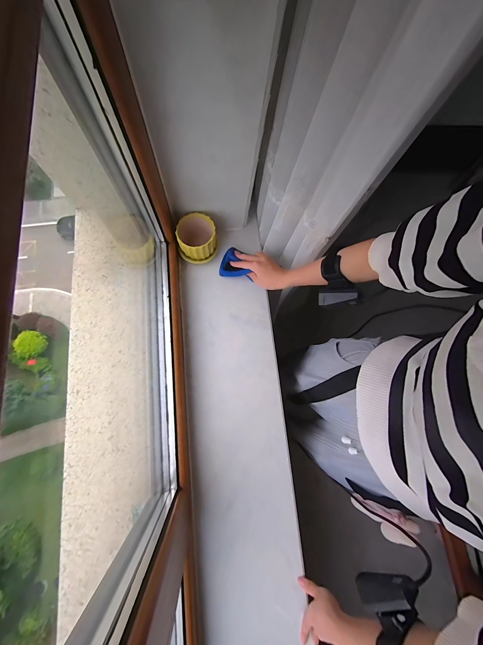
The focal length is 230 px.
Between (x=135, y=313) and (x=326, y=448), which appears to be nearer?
(x=326, y=448)

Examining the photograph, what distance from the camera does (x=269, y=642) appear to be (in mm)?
429

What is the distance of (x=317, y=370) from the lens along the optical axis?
0.491 metres

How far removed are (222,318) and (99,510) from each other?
45.9cm

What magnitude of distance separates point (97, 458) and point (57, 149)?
561 millimetres

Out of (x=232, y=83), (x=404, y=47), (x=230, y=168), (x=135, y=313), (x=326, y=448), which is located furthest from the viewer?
(x=135, y=313)

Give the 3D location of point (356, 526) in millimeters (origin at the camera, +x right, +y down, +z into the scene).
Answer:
(281, 496, 572)

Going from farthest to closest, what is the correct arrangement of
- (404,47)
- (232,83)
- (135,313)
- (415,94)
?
(135,313) > (232,83) > (415,94) > (404,47)

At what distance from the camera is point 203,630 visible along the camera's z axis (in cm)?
40.0

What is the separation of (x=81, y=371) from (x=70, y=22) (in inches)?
20.99

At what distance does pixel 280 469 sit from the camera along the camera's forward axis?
0.490m

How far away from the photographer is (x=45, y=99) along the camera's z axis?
294mm

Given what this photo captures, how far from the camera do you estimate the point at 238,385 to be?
50.8cm

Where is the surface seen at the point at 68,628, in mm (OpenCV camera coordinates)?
(-310, 545, 419)

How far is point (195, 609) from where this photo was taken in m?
0.402

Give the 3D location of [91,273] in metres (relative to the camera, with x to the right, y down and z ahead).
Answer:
(-0.366, -0.119, 0.572)

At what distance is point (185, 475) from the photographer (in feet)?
1.421

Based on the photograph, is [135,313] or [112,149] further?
[135,313]

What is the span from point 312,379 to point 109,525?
0.496 meters

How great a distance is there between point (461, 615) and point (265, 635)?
381 millimetres

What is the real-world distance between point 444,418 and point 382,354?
0.551 ft

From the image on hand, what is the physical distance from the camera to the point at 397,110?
27.0 cm

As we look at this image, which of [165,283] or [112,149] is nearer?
[112,149]
